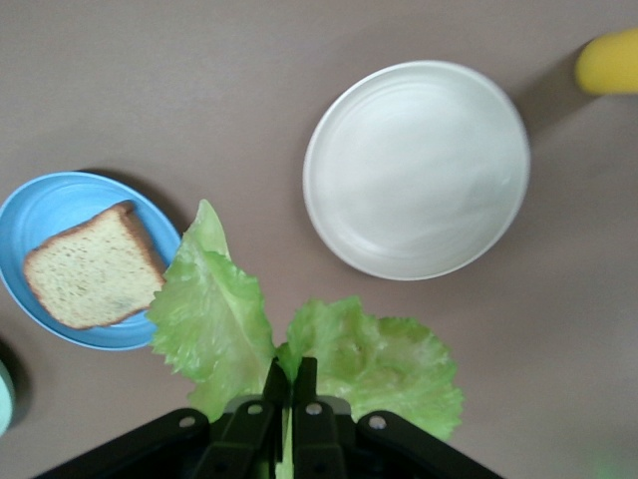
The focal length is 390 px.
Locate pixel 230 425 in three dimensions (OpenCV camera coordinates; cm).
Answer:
(-2.6, 5.3, 11.0)

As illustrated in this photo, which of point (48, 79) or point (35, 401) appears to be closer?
point (48, 79)

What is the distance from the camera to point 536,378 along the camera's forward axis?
0.455 meters

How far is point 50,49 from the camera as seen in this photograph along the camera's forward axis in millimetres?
342

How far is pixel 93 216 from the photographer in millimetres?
379

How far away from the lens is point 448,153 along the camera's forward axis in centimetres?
35.7

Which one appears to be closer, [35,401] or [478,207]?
[478,207]

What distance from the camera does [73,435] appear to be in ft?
1.668

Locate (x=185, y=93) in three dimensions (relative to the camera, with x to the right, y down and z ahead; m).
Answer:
(-0.124, -0.135, 0.351)

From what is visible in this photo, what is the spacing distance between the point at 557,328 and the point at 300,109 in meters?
0.367

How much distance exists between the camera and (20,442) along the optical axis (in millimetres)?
515

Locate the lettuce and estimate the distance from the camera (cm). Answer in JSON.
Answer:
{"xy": [214, 308], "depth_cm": 15.4}

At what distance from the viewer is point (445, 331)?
436 millimetres

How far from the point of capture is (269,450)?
0.112m

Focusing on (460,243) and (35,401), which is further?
(35,401)

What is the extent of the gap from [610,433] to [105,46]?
2.322ft

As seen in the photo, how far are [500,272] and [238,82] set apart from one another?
12.76 inches

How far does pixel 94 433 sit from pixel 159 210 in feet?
1.107
